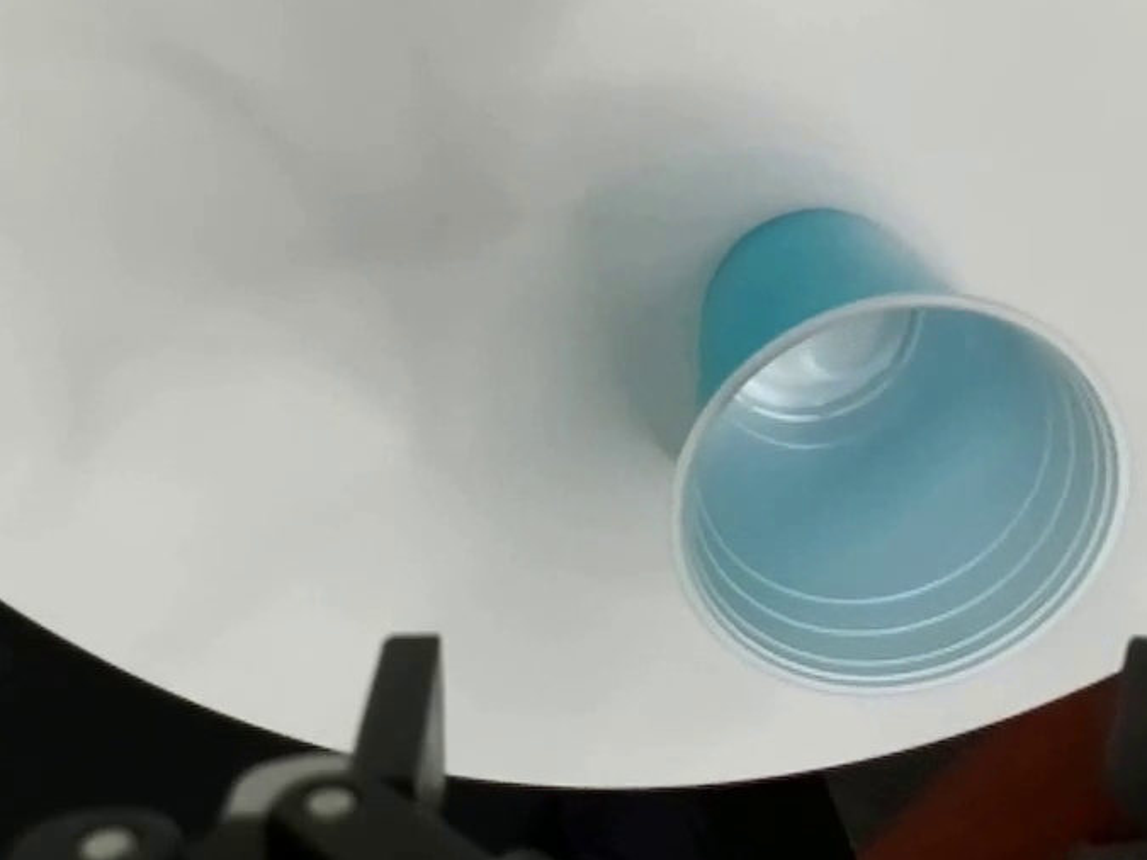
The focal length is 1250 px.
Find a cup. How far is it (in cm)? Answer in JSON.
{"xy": [903, 503], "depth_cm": 33.5}
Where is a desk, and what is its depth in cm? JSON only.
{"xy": [208, 265], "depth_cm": 36.0}
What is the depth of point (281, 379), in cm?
37.8
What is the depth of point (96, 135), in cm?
34.2
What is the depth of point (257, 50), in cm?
33.0
